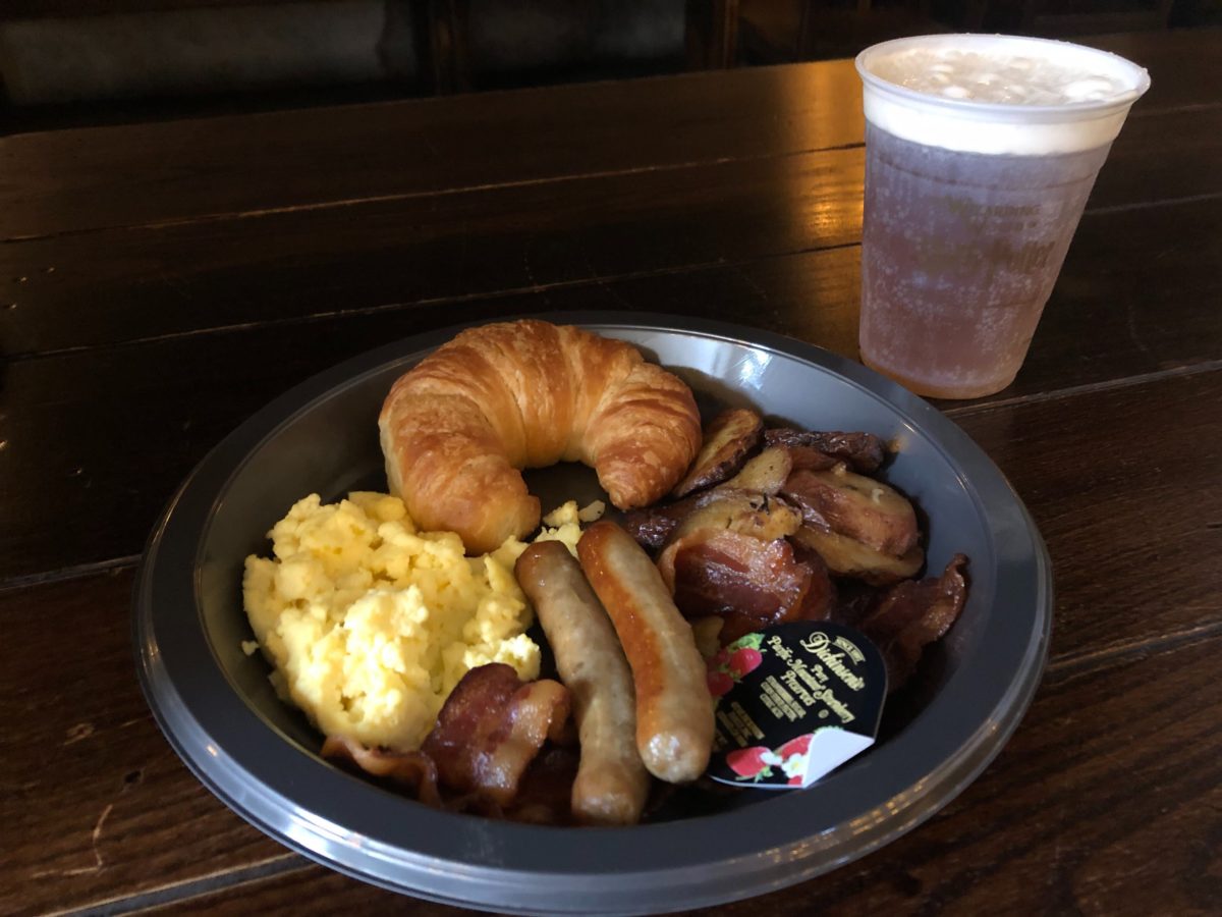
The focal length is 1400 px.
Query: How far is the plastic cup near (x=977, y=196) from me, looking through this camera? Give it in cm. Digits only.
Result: 42.8
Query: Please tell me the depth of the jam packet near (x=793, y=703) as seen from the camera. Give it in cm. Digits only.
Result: 34.8
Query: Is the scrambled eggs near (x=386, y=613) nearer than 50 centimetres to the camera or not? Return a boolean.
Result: true
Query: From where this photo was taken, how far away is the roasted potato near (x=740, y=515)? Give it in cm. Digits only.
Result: 39.6
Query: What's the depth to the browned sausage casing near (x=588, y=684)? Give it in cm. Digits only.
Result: 35.1
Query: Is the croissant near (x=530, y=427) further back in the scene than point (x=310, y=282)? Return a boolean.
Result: false
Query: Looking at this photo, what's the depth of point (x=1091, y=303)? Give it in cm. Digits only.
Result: 53.9
